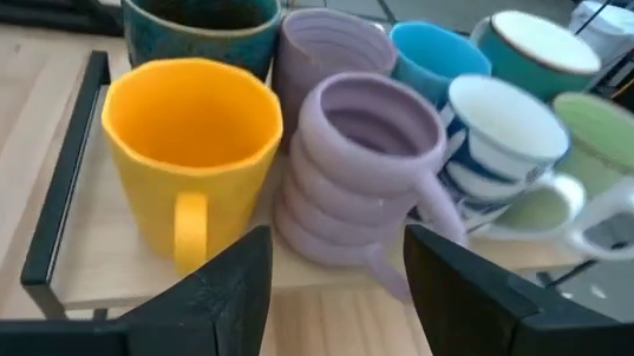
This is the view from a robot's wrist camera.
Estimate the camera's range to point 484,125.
Point 484,125 sits about 22.9 cm away.
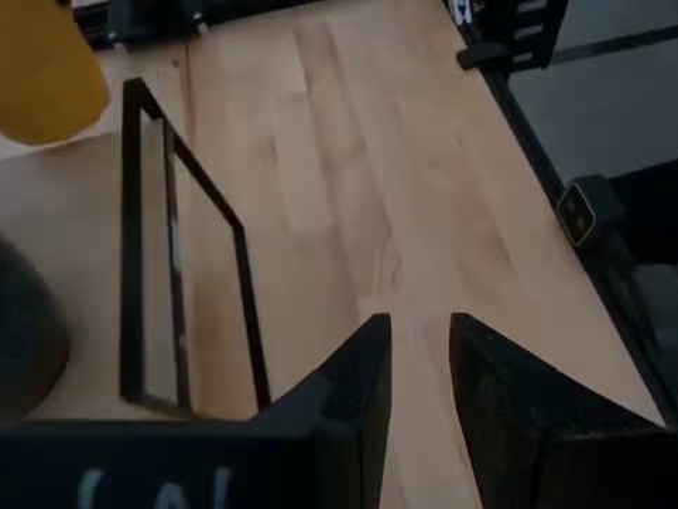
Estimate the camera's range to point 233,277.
Point 233,277 sits about 42.0 cm away.
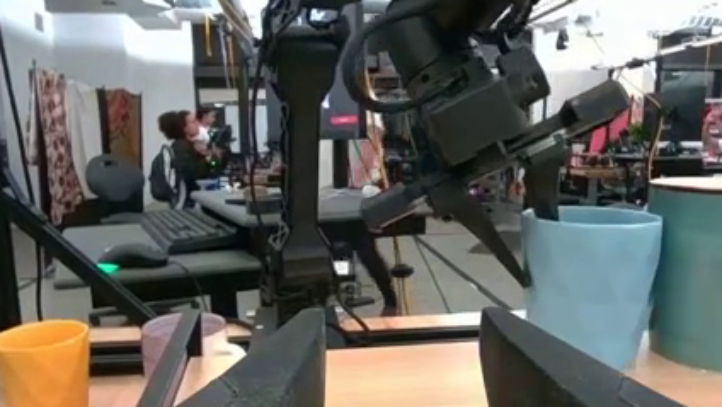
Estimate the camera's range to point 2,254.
Point 2,254 sits about 65.0 cm away.
